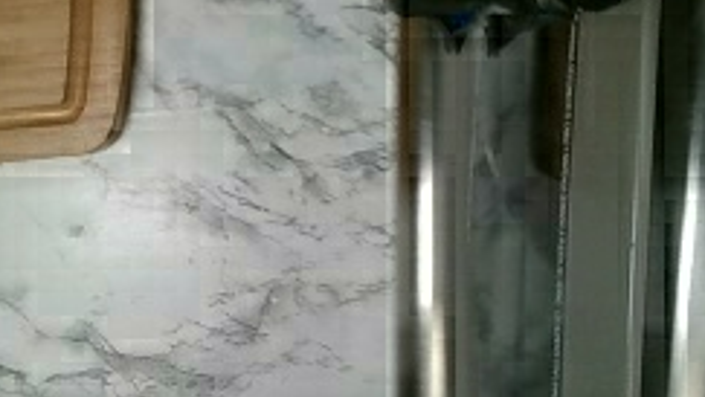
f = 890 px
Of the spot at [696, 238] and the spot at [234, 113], the spot at [696, 238] is higher.
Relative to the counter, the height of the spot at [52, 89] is 19 mm.
